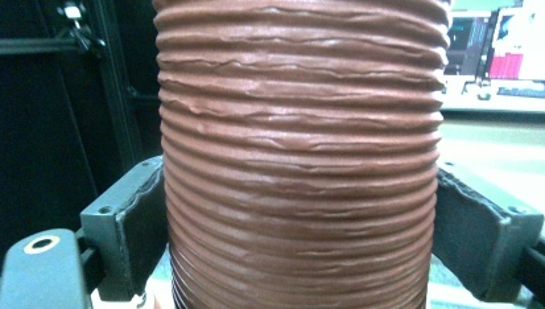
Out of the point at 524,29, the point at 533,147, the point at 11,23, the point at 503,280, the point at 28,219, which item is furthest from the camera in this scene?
the point at 524,29

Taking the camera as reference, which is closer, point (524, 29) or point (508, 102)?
point (508, 102)

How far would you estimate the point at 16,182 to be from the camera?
2.998ft

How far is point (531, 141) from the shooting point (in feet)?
4.172

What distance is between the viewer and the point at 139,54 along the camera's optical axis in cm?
114.4

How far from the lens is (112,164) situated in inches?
49.59

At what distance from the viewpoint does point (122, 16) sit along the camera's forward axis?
1092 mm

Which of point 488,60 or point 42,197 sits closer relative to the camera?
point 42,197

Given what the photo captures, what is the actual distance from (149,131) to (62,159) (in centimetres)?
33.8

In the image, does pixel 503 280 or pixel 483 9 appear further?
pixel 483 9

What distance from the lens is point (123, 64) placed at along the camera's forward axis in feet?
3.735

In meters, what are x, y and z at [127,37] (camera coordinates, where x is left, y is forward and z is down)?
(0.576, 1.123, -0.464)

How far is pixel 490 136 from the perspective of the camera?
4.288ft

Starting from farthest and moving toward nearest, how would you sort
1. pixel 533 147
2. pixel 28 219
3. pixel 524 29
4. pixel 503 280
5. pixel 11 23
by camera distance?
1. pixel 524 29
2. pixel 533 147
3. pixel 28 219
4. pixel 11 23
5. pixel 503 280

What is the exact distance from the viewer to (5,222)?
896mm

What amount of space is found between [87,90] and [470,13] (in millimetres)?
1869

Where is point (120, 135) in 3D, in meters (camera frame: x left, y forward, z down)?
(0.646, 1.209, -0.082)

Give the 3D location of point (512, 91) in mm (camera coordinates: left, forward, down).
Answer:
(-1202, 1435, -314)

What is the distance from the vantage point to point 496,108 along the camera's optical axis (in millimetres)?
1191

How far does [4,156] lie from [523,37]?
2.247 metres

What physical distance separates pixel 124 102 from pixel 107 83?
9.2 centimetres

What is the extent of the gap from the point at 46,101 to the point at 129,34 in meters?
0.388

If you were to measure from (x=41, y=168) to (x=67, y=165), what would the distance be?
9.7cm
